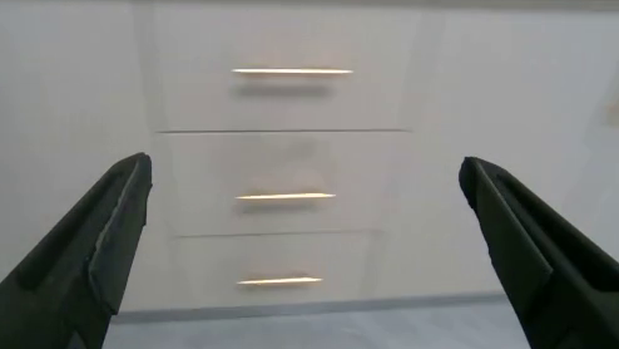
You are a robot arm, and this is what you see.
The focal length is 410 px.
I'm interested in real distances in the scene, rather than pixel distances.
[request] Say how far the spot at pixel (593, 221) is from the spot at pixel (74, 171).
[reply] Close to 1133 mm.
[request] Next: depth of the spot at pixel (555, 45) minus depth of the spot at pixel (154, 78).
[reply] 104 mm farther.
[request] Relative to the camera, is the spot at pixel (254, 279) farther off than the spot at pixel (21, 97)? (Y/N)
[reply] Y.
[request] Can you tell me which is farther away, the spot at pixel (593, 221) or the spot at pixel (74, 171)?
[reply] The spot at pixel (593, 221) is the more distant one.
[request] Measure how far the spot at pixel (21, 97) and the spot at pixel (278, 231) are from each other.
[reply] I get 506 mm.
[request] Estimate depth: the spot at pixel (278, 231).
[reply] Approximately 838 mm.
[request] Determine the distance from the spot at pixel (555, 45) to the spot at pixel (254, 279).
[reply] Around 725 mm.
